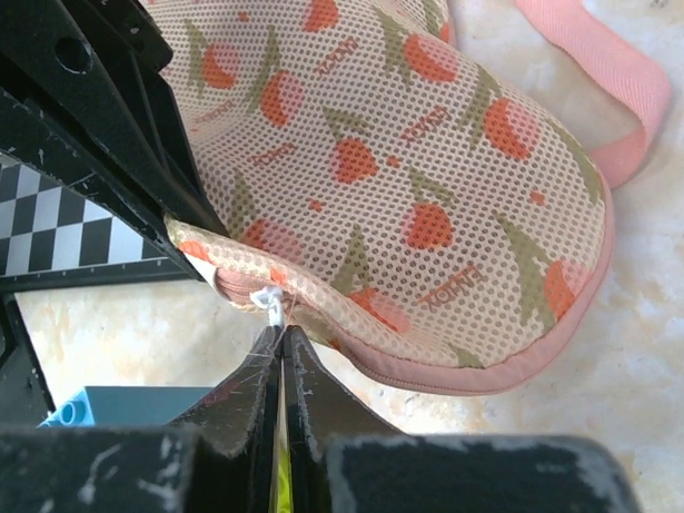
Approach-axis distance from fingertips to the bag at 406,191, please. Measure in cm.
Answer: 5.9 centimetres.
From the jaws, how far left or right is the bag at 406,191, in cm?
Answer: Maybe 4.5 centimetres right.
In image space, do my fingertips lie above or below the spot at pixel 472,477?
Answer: In the photo, the fingertips are above the spot at pixel 472,477.
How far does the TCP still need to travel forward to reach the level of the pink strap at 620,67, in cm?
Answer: Roughly 12.8 centimetres ahead of the tips.
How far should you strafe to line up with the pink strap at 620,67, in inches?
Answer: Probably 5.9 inches right.
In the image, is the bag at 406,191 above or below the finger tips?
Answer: The bag at 406,191 appears above the finger tips in the image.
